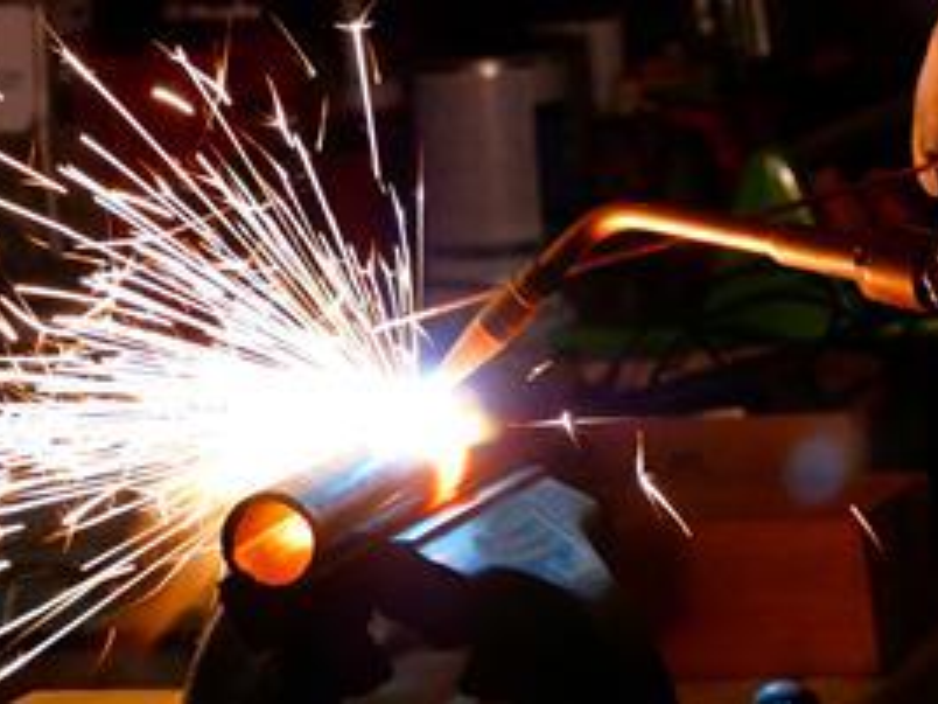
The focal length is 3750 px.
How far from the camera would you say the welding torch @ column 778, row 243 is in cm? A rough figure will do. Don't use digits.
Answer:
one hundred seventy-eight centimetres
